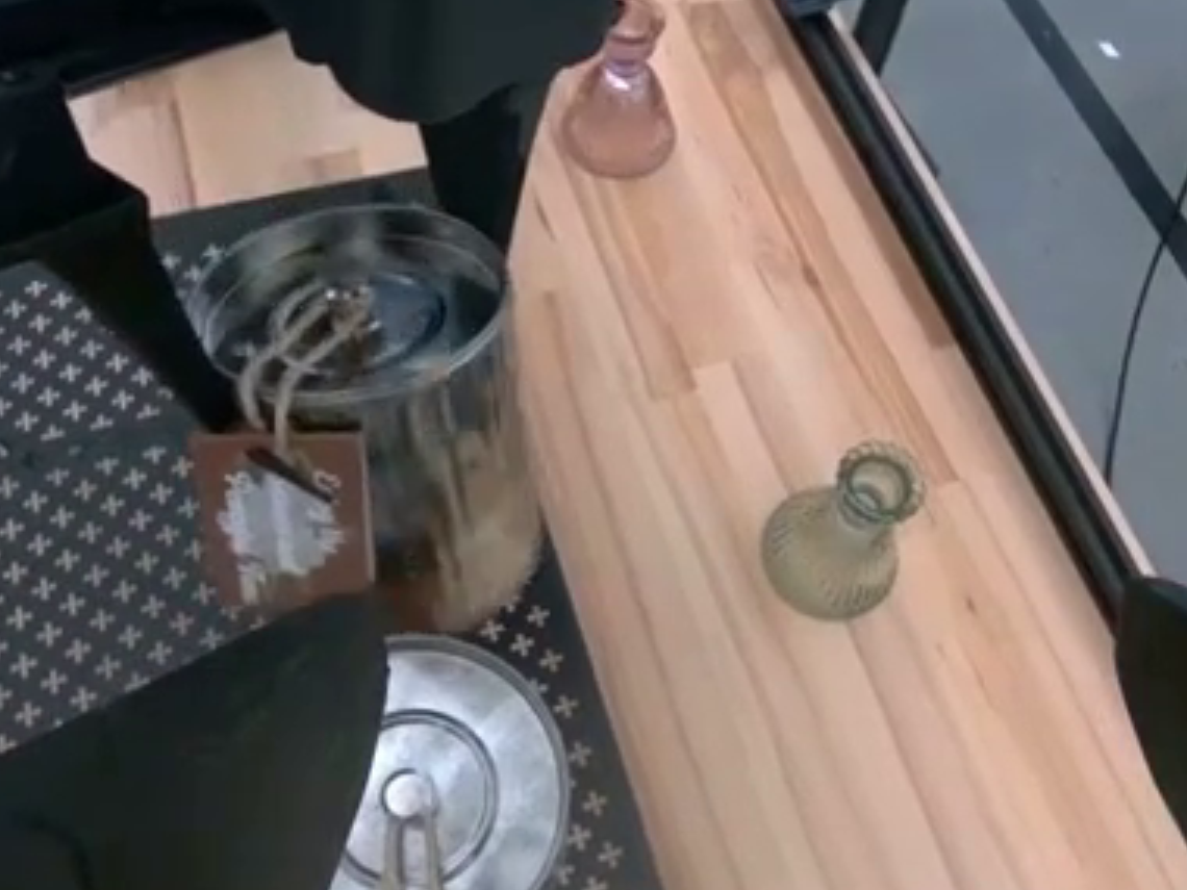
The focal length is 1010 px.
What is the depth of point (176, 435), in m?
0.359
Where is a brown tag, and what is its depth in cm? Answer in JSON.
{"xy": [288, 551], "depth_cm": 22.7}
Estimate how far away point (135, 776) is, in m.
0.065
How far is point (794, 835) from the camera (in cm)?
45.6
